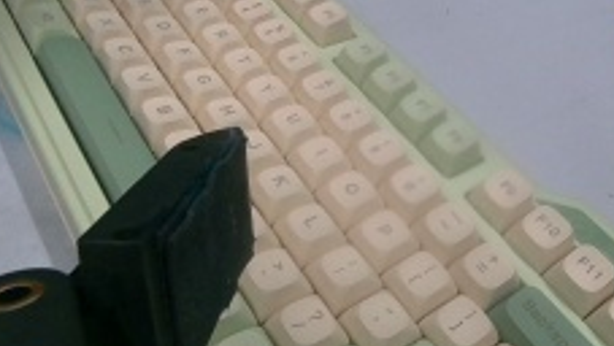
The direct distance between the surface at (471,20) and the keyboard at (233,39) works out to 7 in.
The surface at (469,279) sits 7 in from the camera.
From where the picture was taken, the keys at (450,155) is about 8 in away.
